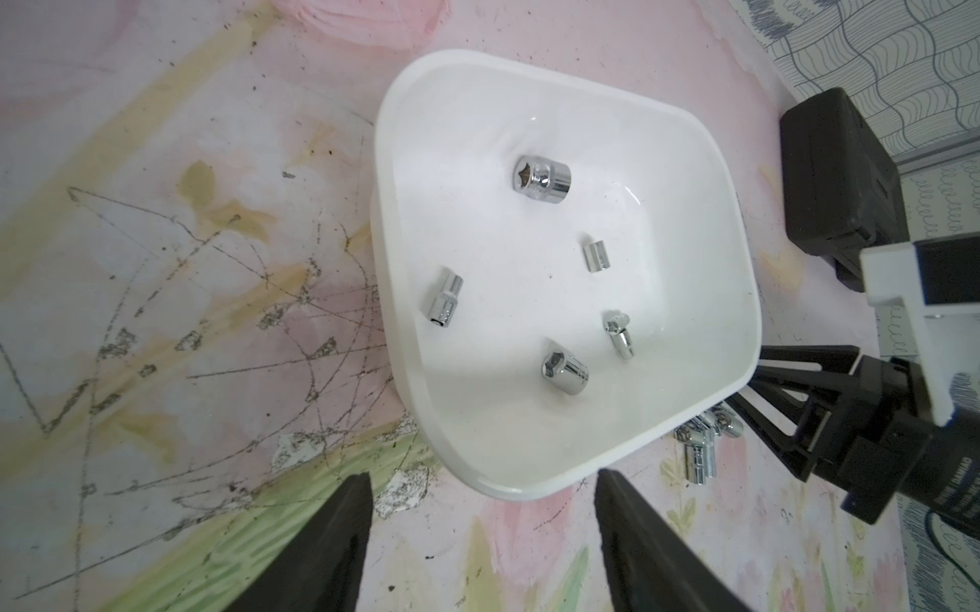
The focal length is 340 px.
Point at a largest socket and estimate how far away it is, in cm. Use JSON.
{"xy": [541, 180], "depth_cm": 21.2}
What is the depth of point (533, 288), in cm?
21.6
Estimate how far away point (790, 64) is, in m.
0.500
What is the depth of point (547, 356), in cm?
21.4
